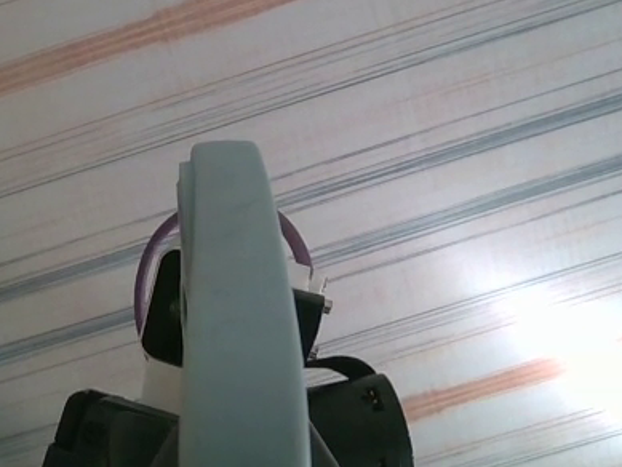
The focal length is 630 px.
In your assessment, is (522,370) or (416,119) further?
(522,370)

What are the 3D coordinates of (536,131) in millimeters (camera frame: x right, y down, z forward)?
(253, -116, 741)

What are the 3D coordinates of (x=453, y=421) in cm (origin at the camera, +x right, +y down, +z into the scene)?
(17.8, 23.8, 82.3)

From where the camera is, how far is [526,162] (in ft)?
2.458

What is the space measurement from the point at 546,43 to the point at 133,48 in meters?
0.452

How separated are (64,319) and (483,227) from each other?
1.658ft

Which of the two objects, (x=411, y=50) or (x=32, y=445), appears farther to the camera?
(x=32, y=445)

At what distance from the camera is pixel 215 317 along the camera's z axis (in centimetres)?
7.1

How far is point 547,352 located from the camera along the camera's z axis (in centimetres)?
81.6

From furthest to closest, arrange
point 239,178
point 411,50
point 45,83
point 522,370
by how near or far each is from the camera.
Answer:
1. point 522,370
2. point 411,50
3. point 45,83
4. point 239,178

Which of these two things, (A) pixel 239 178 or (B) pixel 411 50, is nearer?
(A) pixel 239 178

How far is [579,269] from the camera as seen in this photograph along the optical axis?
793 millimetres

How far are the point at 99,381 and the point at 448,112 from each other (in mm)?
517

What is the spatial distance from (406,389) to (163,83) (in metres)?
0.472

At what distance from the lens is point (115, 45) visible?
64.2cm

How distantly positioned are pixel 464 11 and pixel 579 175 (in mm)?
234

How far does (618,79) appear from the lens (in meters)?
0.740

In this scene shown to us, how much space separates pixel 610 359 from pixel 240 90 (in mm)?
568

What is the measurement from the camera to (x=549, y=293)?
0.796m

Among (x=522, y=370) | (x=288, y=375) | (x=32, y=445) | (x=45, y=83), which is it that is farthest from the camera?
(x=522, y=370)

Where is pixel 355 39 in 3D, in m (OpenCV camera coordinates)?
(0.047, -0.211, 0.683)

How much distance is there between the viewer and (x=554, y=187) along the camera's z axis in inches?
29.99

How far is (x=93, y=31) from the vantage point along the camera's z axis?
24.99 inches
